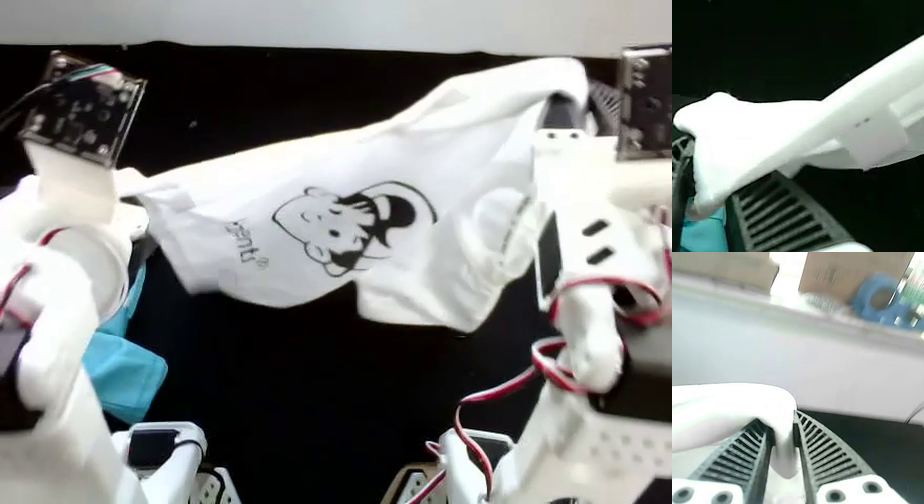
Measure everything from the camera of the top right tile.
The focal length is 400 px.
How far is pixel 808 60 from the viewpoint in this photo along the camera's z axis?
16.57 inches

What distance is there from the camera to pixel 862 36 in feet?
1.362

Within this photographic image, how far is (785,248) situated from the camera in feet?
0.290

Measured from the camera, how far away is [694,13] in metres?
0.447

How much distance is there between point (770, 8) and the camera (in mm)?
448

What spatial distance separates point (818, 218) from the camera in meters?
0.094
